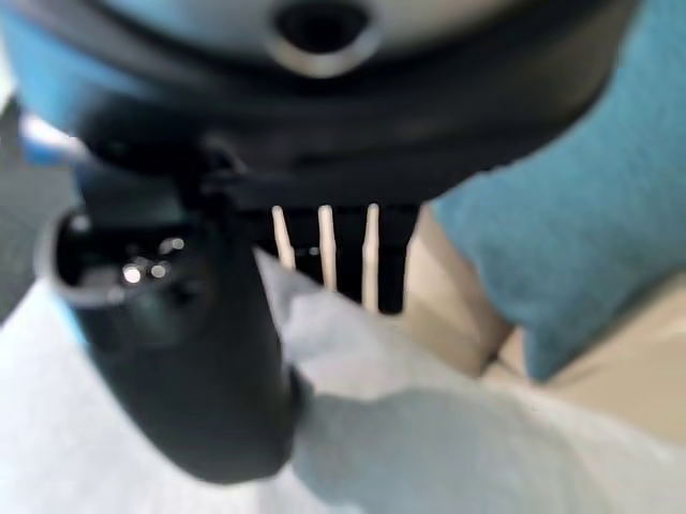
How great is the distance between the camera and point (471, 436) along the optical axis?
4.33 inches

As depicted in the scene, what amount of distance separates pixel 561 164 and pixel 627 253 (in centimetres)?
7.5

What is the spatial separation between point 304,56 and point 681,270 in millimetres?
285

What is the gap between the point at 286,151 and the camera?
0.05m

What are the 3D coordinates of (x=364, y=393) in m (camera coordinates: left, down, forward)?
(-0.008, 0.043, 0.110)

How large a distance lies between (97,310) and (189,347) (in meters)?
0.02

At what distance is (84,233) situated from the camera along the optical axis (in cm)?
5.9

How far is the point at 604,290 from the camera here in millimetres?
231

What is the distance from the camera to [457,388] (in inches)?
4.66

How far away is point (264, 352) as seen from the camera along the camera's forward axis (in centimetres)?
7.6

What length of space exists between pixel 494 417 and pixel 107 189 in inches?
5.19

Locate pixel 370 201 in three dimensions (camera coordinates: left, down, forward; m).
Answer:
(-0.006, -0.015, 0.073)

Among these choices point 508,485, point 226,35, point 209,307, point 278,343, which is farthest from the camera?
point 508,485

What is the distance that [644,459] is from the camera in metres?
0.09

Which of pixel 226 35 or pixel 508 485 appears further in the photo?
pixel 508 485

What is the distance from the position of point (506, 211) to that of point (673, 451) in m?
0.19

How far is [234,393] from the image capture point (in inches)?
2.86

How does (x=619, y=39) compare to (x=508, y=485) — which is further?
(x=508, y=485)

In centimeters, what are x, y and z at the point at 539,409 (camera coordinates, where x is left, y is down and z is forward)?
(-7.3, 5.3, 11.9)

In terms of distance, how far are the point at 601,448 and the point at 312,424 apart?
0.274 ft

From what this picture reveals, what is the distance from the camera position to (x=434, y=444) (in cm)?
10.7

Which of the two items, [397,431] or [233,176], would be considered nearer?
[233,176]

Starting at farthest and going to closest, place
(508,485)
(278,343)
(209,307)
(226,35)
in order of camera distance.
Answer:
(508,485)
(278,343)
(209,307)
(226,35)
